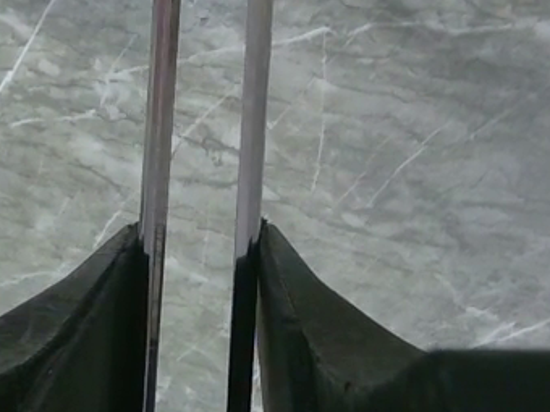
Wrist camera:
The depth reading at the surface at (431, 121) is 24 centimeters.
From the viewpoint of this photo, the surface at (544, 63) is 22 centimeters away.
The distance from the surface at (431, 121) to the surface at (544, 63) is 4 centimeters.
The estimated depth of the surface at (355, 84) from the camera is 24 centimeters.
